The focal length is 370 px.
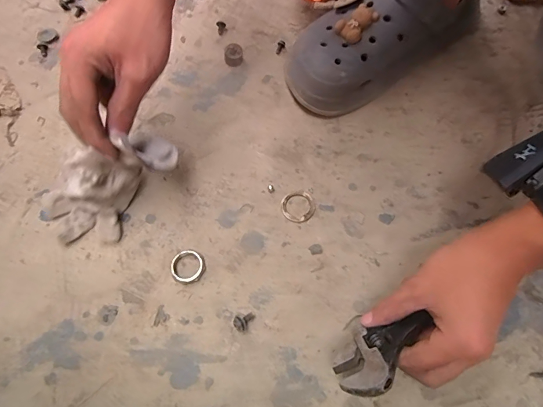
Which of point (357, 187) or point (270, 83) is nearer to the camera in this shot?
point (357, 187)

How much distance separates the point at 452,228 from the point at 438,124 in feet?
0.41

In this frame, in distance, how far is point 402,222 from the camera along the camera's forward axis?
0.37 m

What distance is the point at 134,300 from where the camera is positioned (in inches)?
13.70

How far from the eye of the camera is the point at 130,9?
28.3cm

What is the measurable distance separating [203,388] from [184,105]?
0.995ft

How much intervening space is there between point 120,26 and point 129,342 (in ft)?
0.86

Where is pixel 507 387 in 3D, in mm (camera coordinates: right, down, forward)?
(199, 155, 314)

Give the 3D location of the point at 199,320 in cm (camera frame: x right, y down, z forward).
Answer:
(-6.5, 10.7, 34.1)

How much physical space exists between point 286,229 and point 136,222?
15.3 centimetres

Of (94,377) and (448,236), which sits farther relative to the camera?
(448,236)

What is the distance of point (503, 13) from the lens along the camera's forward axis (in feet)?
1.57

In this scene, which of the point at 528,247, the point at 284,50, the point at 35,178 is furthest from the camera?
the point at 284,50

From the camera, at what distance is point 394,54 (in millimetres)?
404

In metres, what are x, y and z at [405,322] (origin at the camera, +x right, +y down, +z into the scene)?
(0.109, 0.096, 0.304)

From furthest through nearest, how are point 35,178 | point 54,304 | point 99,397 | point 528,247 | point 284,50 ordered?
point 284,50 > point 35,178 > point 54,304 > point 99,397 > point 528,247

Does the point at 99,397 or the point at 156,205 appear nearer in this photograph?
the point at 99,397

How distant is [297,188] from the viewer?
39.0 cm

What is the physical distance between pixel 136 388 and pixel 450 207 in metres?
0.34

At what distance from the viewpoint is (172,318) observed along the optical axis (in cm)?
34.1

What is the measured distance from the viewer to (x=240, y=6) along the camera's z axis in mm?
505

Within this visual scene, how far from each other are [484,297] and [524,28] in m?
0.38

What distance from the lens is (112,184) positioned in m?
0.35
